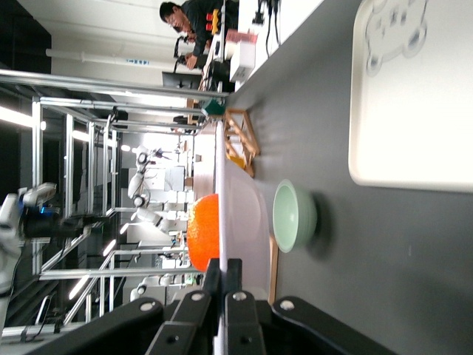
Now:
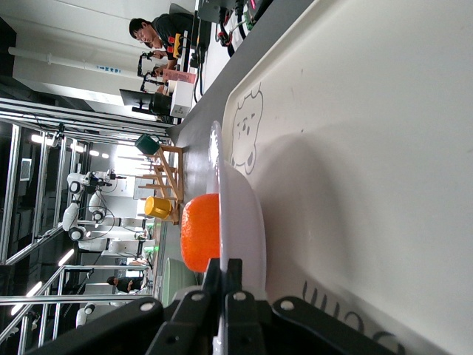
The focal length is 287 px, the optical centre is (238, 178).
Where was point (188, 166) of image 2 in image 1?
[264, 119]
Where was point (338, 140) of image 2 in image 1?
out of view
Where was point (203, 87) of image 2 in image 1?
[280, 35]
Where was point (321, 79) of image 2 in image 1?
out of view
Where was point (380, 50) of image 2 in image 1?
out of view
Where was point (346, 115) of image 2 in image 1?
out of view
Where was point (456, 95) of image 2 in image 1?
out of view
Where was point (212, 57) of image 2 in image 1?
[289, 2]
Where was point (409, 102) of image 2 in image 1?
out of view
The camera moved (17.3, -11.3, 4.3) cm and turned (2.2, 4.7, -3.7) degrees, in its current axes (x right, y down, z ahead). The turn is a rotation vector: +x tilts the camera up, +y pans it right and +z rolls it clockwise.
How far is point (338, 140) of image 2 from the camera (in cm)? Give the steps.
Same point in image 1: out of view, so can't triangulate
Depth ≈ 16.4 cm
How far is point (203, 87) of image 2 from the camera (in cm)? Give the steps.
Same point in image 1: (280, 35)
Lens distortion: small
Without the rotation = (280, 35) rotated by (-2.2, -4.7, 3.7) degrees = (264, 52)
Disparity in x = 264 - 203 = 61 px
Pixels from centre = 264 - 238 = 26 px
Depth = (focal length × move right - pixels from centre × move ahead) / disparity = (287 × 17.3 - 26 × 4.3) / 61 = (4965.1 - 111.8) / 61 = 4853.3 / 61 = 79.6 cm
